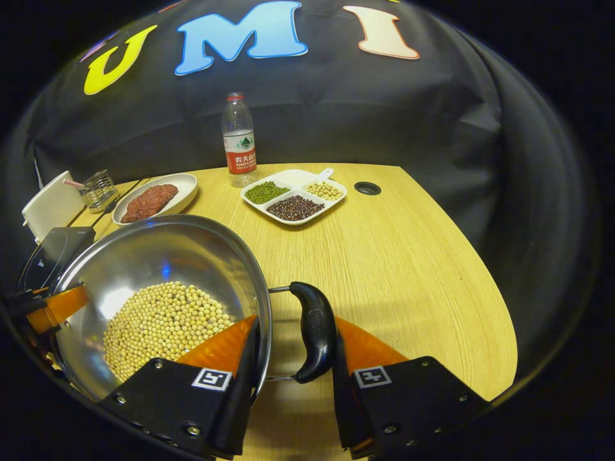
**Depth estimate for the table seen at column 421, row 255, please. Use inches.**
10 in

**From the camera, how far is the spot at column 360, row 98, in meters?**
0.38 m

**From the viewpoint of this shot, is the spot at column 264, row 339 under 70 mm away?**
no

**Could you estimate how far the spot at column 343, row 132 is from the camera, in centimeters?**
45 cm

